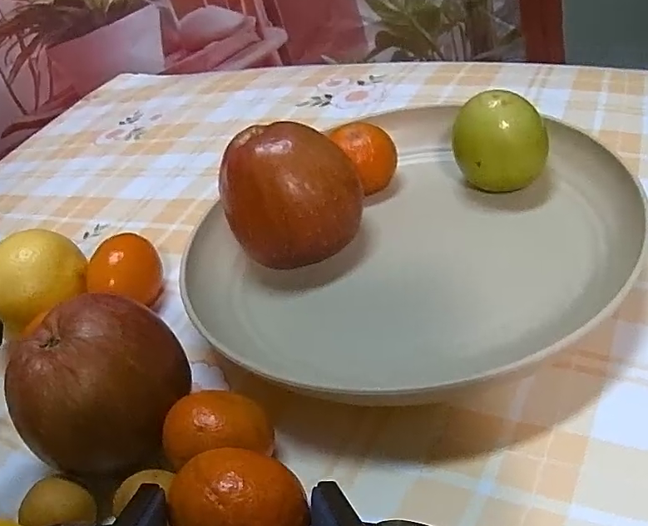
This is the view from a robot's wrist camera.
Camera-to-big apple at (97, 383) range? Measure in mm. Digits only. 185
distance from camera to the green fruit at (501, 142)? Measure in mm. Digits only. 265
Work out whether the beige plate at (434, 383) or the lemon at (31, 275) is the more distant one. lemon
